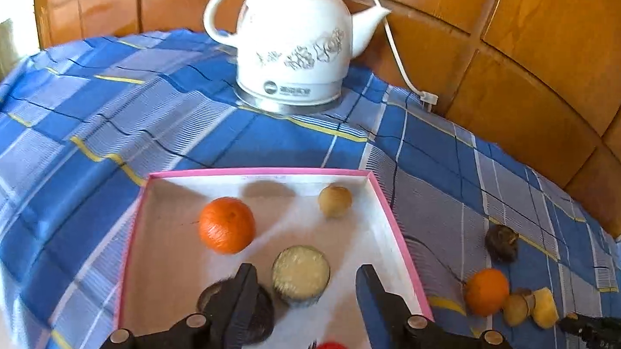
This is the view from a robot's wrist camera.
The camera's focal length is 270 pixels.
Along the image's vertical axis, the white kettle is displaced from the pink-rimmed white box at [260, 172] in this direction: up.
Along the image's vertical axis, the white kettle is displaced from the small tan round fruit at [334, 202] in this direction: up.
